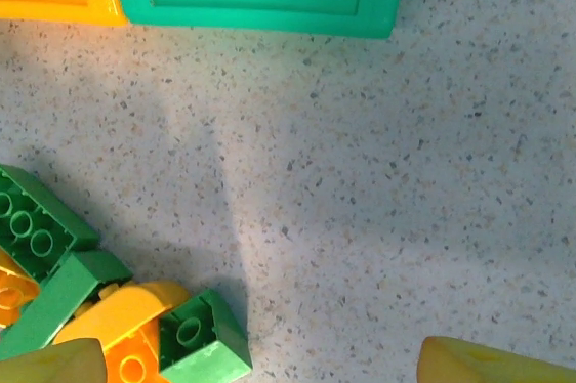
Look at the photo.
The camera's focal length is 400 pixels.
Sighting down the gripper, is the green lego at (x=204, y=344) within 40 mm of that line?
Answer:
No
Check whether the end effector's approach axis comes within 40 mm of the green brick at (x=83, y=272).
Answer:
No
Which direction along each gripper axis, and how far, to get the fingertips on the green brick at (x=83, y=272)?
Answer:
79 mm left, 33 mm down, 81 mm forward
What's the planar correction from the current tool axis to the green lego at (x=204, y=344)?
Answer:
23 mm left, 53 mm down
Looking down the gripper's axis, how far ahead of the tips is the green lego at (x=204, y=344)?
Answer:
Around 58 mm
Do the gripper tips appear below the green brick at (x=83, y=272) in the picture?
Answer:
Yes
